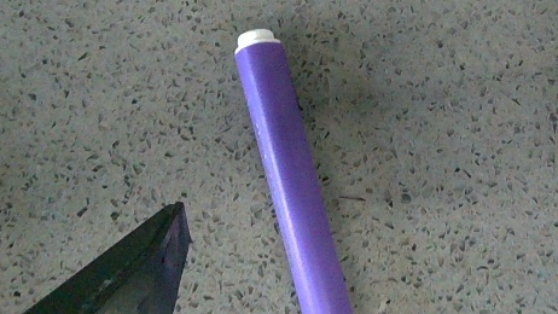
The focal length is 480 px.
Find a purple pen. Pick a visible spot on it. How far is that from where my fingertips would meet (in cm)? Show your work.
Where the fingertips would meet: pixel (376, 224), depth: about 10.2 cm
Purple pen: pixel (260, 56), depth: about 15.0 cm
Ahead = object depth - fingertip depth = 15.0 - 10.2 = 4.8 cm
Right of the fingertips: about -3.2 cm
Down from the fingertips: about -4.2 cm
Total distance = sqrt(ahead^2 + right^2 + down^2) = sqrt(4.8^2 + (-3.2)^2 + (-4.2)^2) = 7.1 cm
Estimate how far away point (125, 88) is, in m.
0.166
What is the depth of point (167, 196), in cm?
16.2
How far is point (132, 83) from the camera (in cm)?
16.6
